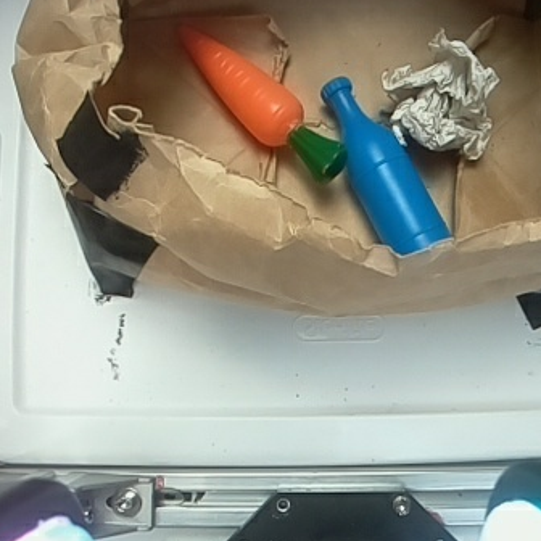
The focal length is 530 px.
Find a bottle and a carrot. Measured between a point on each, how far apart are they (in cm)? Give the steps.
Bottle: at (384, 171), depth ≈ 26.6 cm
Carrot: at (242, 84), depth ≈ 27.1 cm
Gap across the image ≈ 8.6 cm
Depth gap = 27.1 − 26.6 = 0.5 cm
Distance = √(gap across the image² + depth gap²) = √(8.6² + 0.5²) = 8.6 cm
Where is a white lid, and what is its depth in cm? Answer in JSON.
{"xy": [346, 374], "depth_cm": 28.1}
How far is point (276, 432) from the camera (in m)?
0.279
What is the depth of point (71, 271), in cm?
29.1
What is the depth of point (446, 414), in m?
0.277
